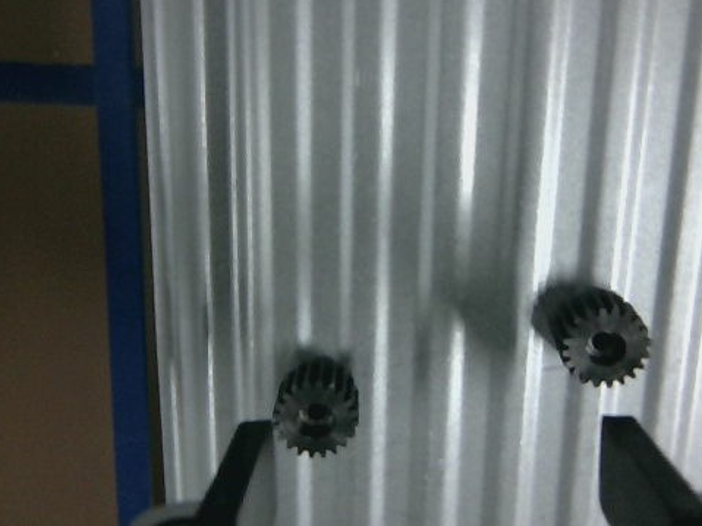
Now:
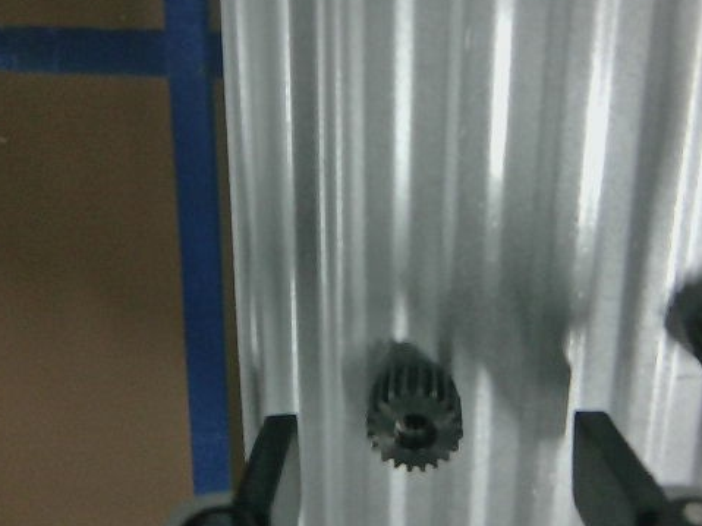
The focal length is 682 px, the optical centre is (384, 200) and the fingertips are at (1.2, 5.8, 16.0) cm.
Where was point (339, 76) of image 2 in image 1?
[248, 107]
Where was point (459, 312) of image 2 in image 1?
[356, 313]
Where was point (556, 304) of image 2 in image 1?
[440, 305]
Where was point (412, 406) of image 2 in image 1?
[313, 397]
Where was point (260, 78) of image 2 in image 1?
[178, 108]
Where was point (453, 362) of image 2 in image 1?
[352, 359]
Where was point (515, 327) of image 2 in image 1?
[405, 326]
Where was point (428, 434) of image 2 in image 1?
[327, 422]
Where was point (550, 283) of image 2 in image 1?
[434, 287]
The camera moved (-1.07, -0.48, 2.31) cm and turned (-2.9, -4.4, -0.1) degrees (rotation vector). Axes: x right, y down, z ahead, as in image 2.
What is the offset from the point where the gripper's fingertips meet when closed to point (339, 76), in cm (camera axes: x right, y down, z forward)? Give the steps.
Match in image 1: (248, 107)
Lens distortion: small
Without the rotation = (248, 107) rotated by (2.9, 4.4, 0.1) degrees = (301, 73)
Shift in x = 301 - 339 = -38 px
Pixels from centre = 301 - 384 = -83 px
Depth = (focal length * move right - pixels from centre * move ahead) / shift = (682 * (-1.07) - (-83) * 2.31) / (-38) = (-729.74 - (-191.73)) / (-38) = -538.01 / (-38) = 14.2 cm
Right of the camera = (x - centre x) * depth / focal length = (339 - 384) * 14.2 / 682 = -0.9 cm
Down from the camera = (y - centre y) * depth / focal length = (76 - 200) * 14.2 / 682 = -2.6 cm
Offset = (right, down, depth) - fingertips = (-0.9, -2.6, 14.2) - (1.2, 5.8, 16.0) = (-2.1, -8.4, -1.8) cm
Would the fingertips close on that exact spot? no
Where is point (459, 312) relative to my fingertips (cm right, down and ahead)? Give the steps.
Match in image 1: (356, 313)
Lens distortion: small
Without the rotation = (356, 313) rotated by (2.9, 4.4, 0.1) degrees = (408, 278)
Shift in x = 408 - 459 = -51 px
Pixels from centre = 408 - 384 = 24 px
Depth = (focal length * move right - pixels from centre * move ahead) / shift = (682 * (-1.07) - 24 * 2.31) / (-51) = (-729.74 - 55.44) / (-51) = -785.18 / (-51) = 15.4 cm
Right of the camera = (x - centre x) * depth / focal length = (459 - 384) * 15.4 / 682 = 1.7 cm
Down from the camera = (y - centre y) * depth / focal length = (312 - 200) * 15.4 / 682 = 2.5 cm
Offset = (right, down, depth) - fingertips = (1.7, 2.5, 15.4) - (1.2, 5.8, 16.0) = (0.5, -3.3, -0.6) cm
Would the fingertips close on that exact spot? no
